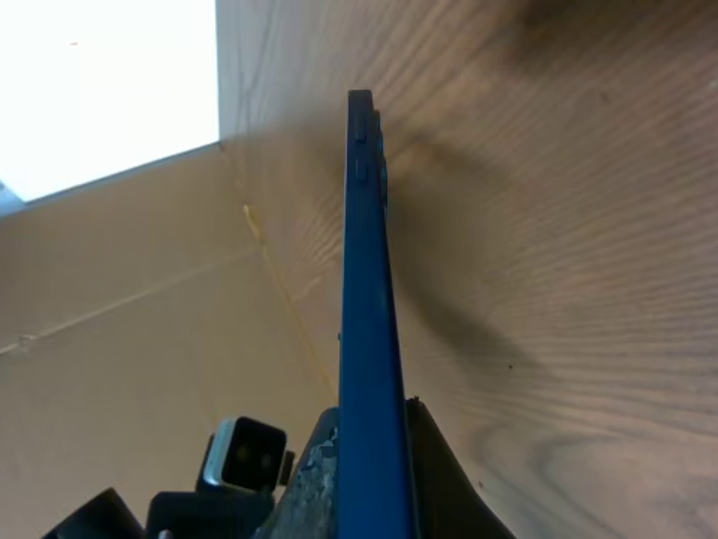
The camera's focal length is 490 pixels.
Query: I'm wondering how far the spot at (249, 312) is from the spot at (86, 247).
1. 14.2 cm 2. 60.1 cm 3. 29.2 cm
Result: 3
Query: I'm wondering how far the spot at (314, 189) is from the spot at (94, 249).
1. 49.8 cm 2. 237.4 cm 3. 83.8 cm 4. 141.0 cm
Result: 1
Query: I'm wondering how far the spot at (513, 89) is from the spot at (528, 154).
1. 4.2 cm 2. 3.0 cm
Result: 2
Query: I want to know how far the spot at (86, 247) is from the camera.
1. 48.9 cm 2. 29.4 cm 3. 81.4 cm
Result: 3
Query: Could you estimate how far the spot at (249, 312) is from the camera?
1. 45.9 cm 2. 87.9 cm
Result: 2
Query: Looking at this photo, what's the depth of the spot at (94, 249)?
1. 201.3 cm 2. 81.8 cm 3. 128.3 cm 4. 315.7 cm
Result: 2
